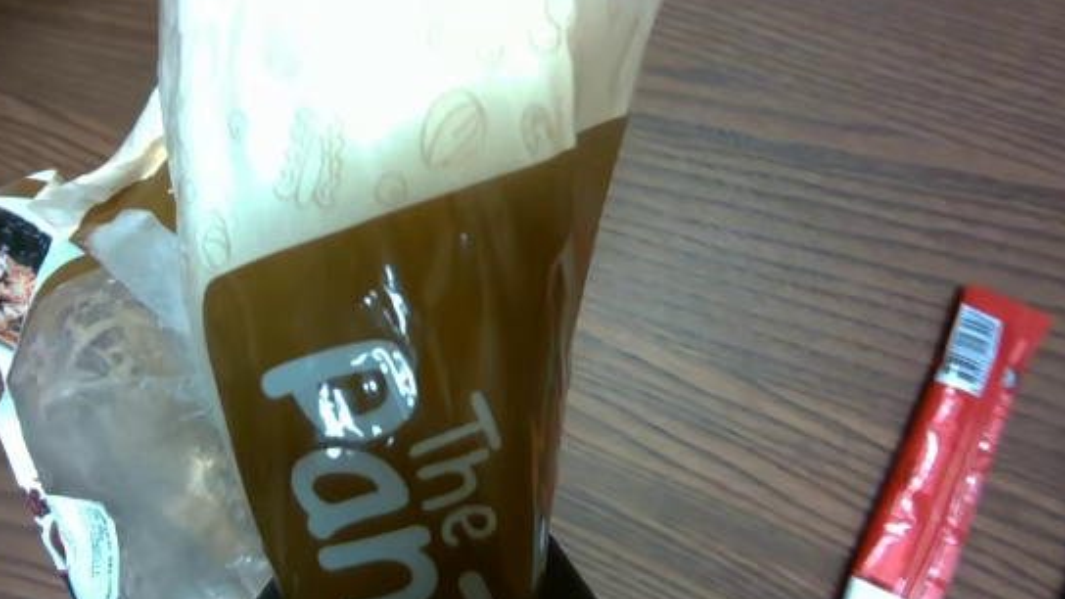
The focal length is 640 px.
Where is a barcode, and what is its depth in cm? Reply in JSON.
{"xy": [964, 372], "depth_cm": 24.8}
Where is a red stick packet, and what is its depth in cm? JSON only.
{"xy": [925, 511], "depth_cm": 24.2}
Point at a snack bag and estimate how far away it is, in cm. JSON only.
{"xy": [412, 406], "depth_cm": 5.7}
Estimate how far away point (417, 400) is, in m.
0.06
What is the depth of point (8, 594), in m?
0.29
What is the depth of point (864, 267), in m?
0.26
